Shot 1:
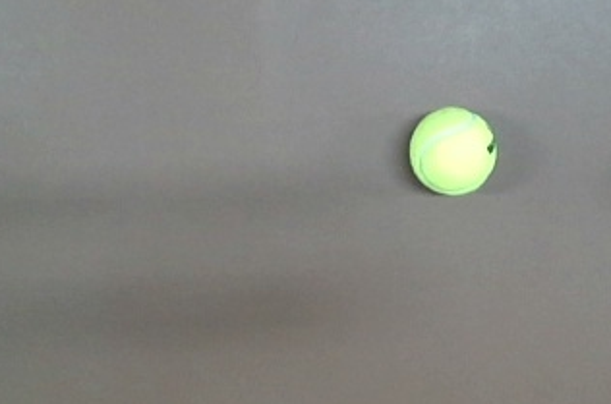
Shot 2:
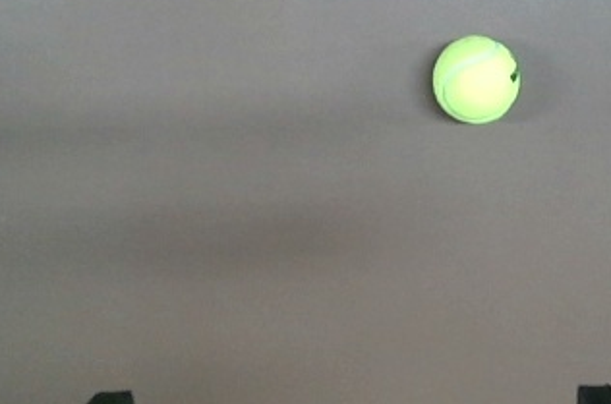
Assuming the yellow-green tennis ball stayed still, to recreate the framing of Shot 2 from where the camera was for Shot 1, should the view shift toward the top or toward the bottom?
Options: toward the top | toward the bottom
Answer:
toward the bottom
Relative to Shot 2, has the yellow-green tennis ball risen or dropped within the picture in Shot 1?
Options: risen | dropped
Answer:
dropped
